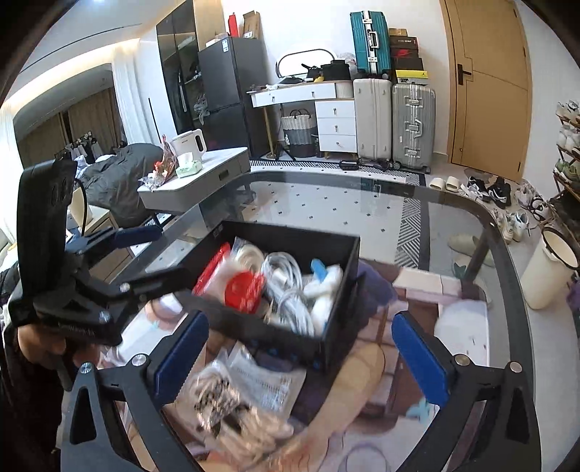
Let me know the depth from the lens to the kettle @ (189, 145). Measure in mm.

1090 millimetres

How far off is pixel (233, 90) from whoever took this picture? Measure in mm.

1701 millimetres

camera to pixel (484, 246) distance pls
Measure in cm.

29.4 centimetres

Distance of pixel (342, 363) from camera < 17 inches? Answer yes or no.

yes

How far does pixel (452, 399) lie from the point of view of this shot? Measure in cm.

4.3 centimetres

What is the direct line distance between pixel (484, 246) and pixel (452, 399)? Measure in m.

0.378 metres

